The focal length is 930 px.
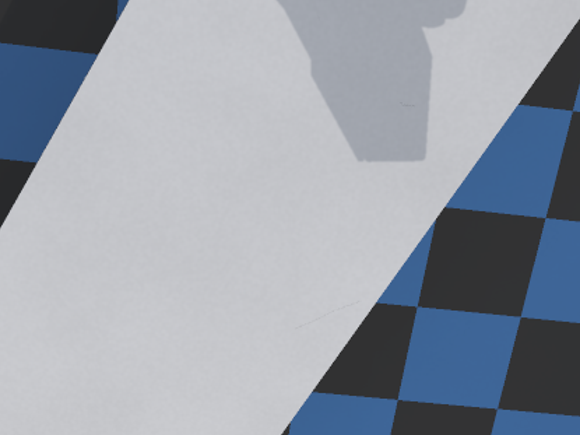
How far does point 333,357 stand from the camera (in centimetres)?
14.7

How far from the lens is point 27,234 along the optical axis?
5.33 inches

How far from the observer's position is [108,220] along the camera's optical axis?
5.35 inches

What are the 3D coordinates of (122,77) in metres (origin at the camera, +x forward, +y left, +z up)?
(0.129, 0.023, 0.019)

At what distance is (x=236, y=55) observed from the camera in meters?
0.130

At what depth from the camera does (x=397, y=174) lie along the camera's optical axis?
13.8 centimetres

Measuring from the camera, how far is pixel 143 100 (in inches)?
5.13

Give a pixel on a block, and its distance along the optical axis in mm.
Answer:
(227, 202), 137 mm

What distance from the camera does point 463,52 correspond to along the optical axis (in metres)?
0.133

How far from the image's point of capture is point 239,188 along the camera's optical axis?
0.136m
